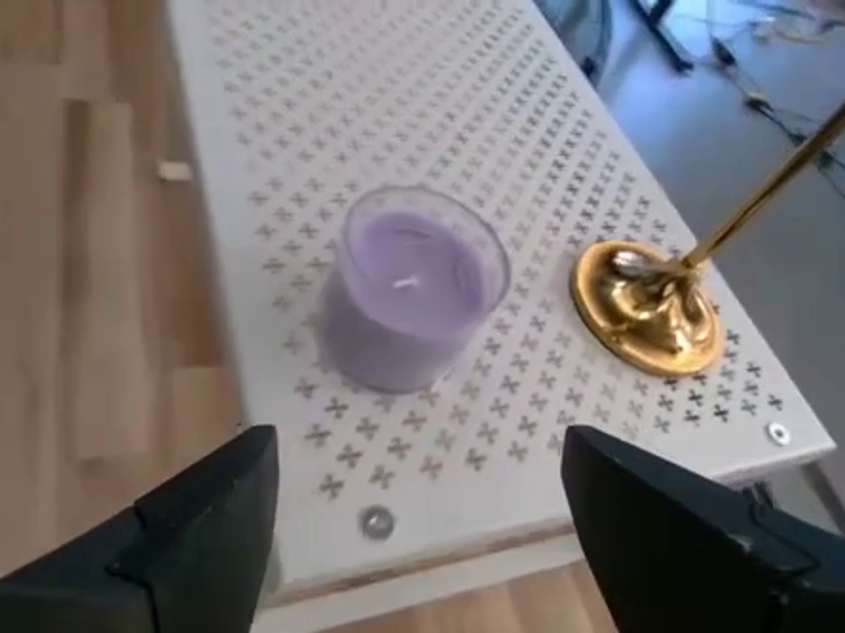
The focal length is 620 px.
From this photo, how wide is the purple candle jar seen at (420,278)?
Answer:
About 0.046 meters.
From end to end, how long is the purple candle jar seen at (420,278)?
Answer:
About 0.070 meters.
Can you tell how far the purple candle jar seen at (420,278) is from the camera?
Answer:
About 0.185 meters.
